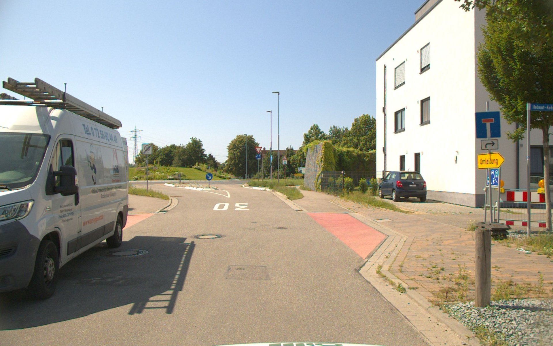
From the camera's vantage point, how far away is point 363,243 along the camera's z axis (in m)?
10.3

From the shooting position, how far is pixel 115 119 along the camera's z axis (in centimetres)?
1005

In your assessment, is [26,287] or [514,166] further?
[514,166]

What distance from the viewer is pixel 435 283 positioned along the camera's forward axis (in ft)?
20.9

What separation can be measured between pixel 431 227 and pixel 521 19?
30.1 ft

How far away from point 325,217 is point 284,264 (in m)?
8.75

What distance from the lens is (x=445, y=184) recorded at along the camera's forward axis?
23.5m

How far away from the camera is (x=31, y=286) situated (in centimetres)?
524

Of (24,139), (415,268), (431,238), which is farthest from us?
(431,238)

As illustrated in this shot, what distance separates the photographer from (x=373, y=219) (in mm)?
15718

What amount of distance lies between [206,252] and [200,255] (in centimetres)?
22

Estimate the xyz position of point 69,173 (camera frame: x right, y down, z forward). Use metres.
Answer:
(-2.70, 0.03, 5.93)

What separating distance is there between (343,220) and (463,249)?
632 centimetres

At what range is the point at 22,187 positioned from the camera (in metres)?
5.41

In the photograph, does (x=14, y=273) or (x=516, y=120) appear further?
(x=516, y=120)

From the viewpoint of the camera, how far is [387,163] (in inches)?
1321

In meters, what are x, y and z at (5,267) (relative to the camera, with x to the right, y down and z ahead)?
(-2.90, 0.98, 4.90)

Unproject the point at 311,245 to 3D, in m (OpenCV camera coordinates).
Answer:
(0.63, 1.51, 9.78)

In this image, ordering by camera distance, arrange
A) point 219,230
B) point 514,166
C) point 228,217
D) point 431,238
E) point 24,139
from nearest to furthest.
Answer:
point 24,139
point 431,238
point 219,230
point 228,217
point 514,166

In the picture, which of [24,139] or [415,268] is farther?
[415,268]

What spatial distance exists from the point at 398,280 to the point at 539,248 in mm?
3827

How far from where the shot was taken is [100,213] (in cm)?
790

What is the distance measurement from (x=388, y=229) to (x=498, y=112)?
417 centimetres
